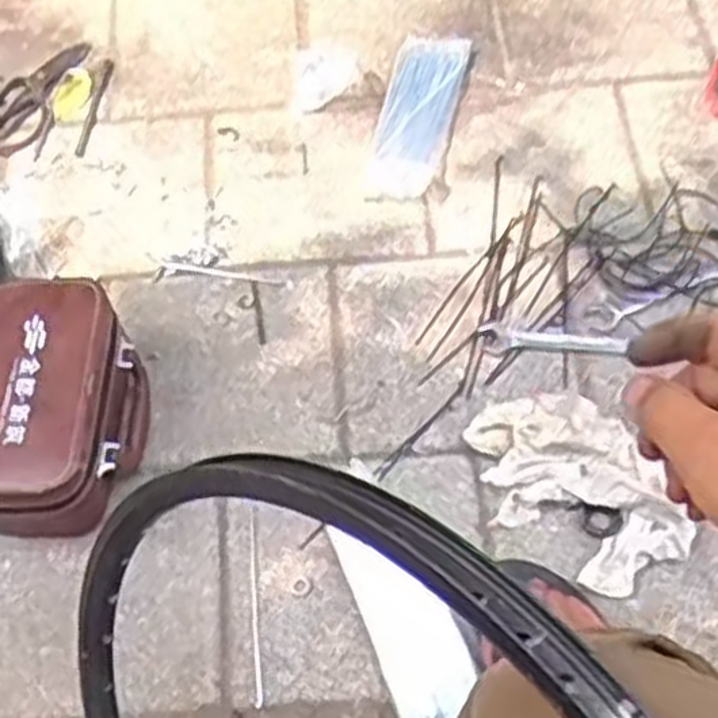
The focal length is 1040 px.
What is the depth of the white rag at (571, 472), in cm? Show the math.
Edges: (487, 406), (633, 593)
Real span ≈ 23.0 cm
Apparent span = √((633 - 487)² + (593 - 406)²) = 237 px
Distance from the camera = focal length · real span / apparent span = 1040 · 23.0 / 237 = 100.9 cm
